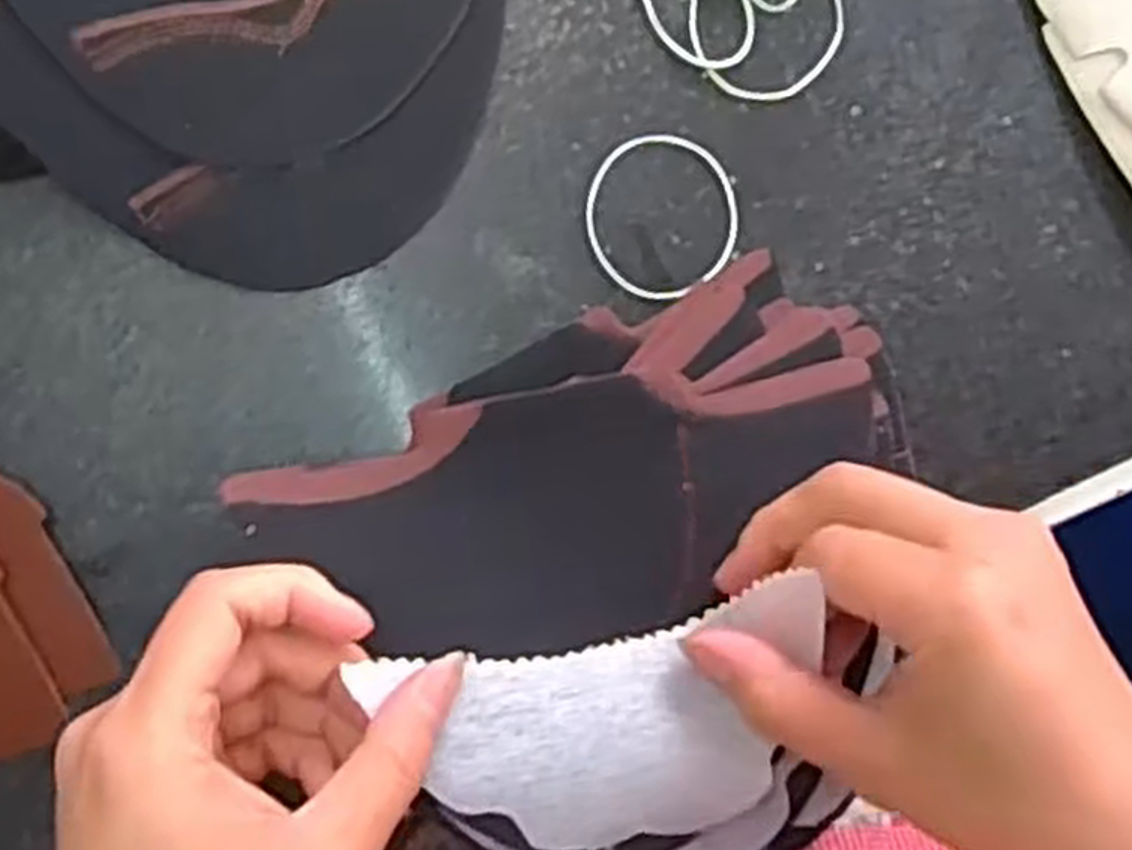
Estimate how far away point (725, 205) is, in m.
0.40
